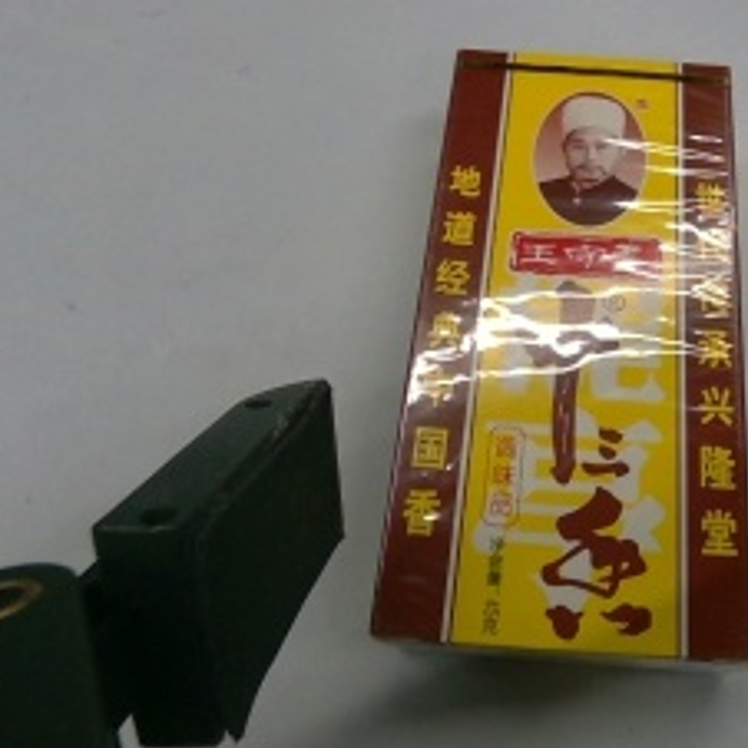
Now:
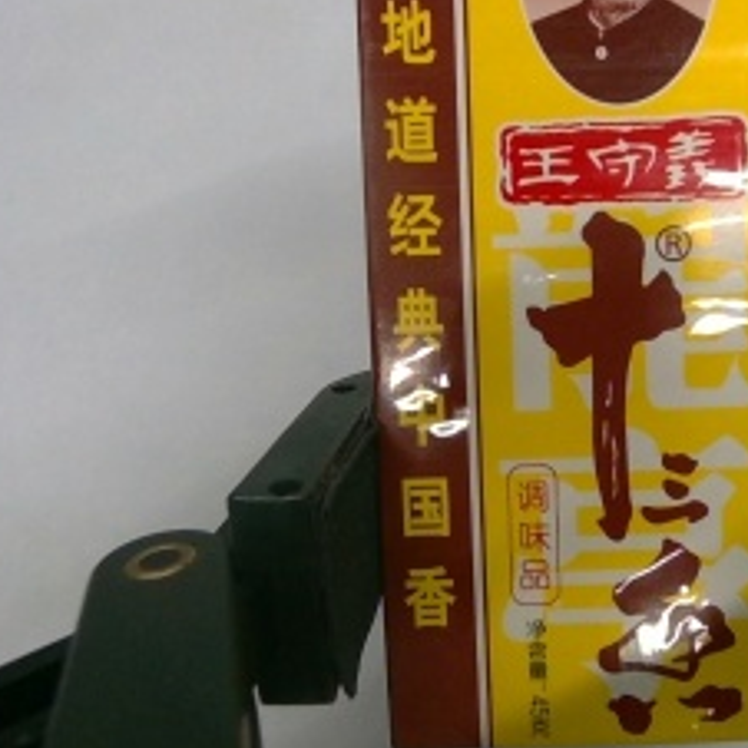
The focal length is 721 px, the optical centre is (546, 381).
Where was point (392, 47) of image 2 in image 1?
moved
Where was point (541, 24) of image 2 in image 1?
moved
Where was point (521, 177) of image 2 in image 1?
moved
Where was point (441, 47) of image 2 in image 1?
moved
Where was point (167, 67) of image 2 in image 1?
out of view
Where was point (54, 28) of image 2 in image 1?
out of view
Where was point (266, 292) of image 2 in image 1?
hidden
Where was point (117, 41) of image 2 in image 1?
out of view
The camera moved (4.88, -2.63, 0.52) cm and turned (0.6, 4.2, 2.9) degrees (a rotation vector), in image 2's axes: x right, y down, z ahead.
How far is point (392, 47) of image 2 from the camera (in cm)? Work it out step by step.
Match in image 1: it moved, so can't triangulate
Depth ≈ 7.3 cm
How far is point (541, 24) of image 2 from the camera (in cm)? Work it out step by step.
Match in image 1: it moved, so can't triangulate
Depth ≈ 7.3 cm
